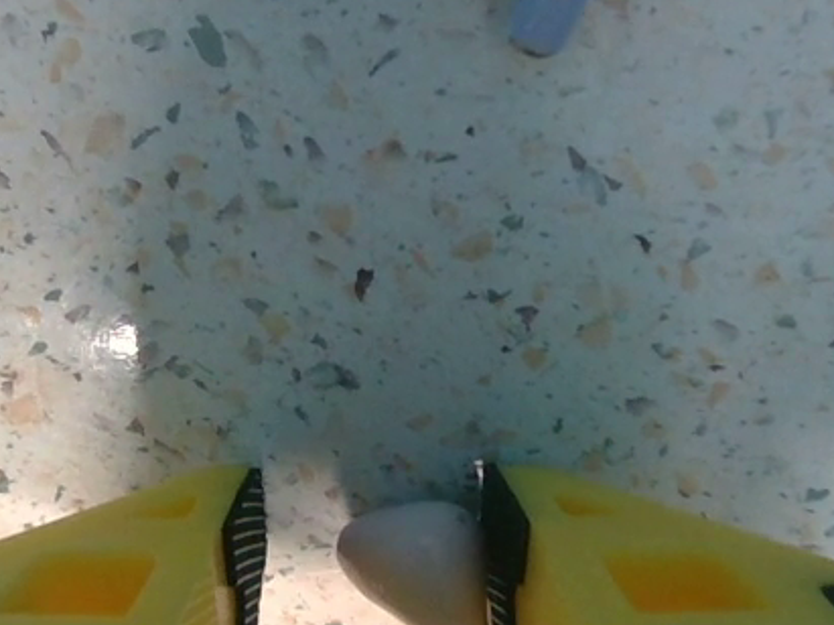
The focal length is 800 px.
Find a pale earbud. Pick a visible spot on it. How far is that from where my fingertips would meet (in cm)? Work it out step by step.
Where the fingertips would meet: pixel (371, 504), depth ≈ 9.3 cm
Pale earbud: pixel (412, 557), depth ≈ 8.6 cm
Ahead = object depth − fingertip depth = 8.6 − 9.3 = -0.7 cm
Right of the fingertips ≈ 0.4 cm
Down from the fingertips ≈ 0.3 cm
Straight-line distance = √(ahead² + right² + down²) = √((-0.7)² + 0.4² + 0.3²) = 0.9 cm
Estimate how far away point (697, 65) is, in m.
0.076
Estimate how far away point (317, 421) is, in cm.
9.1
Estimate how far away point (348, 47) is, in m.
0.078
